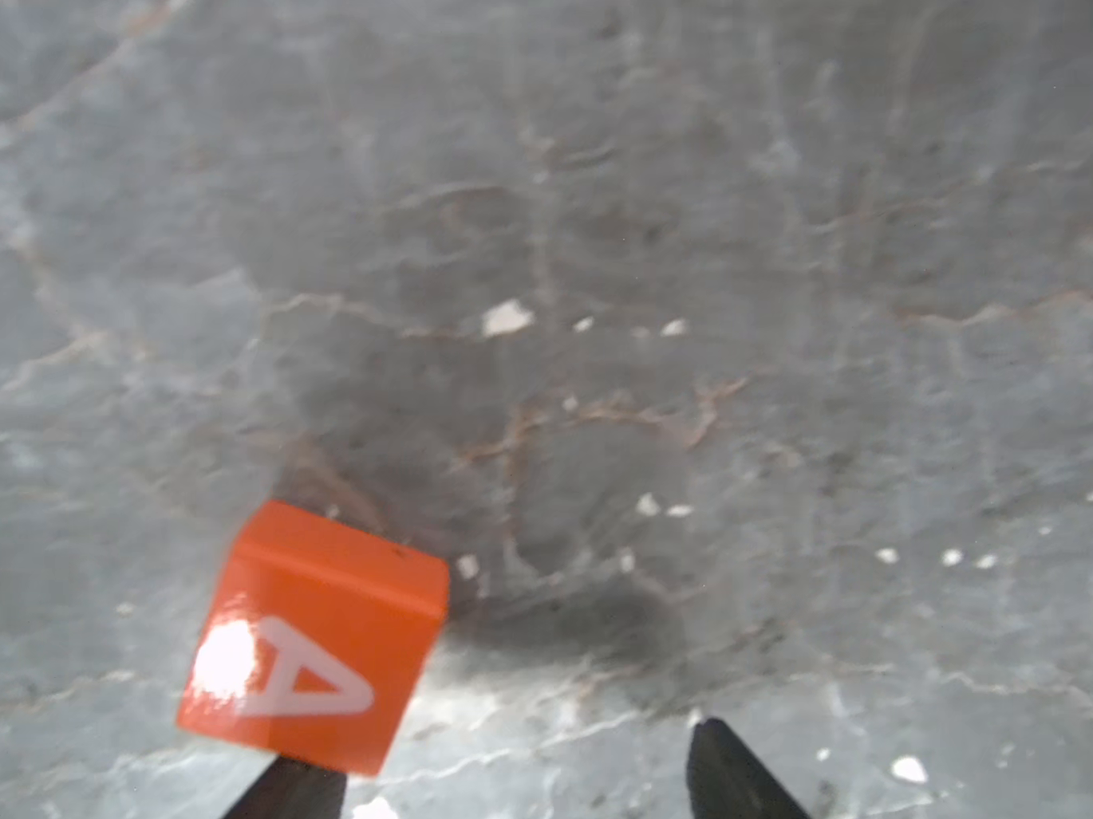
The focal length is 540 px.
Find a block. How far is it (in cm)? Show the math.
Position in the image: (327, 616)
Edges: (211, 607), (415, 681)
Size in the image = sqrt((415 - 211)^2 + (681 - 607)^2) = 217 px
Actual size: about 2.9 cm
Distance from the camera = focal length * actual size / size in the image = 540 * 2.9 / 217 = 7.2 cm
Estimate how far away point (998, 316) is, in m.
0.088
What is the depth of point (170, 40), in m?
0.066
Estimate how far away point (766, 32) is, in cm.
7.3
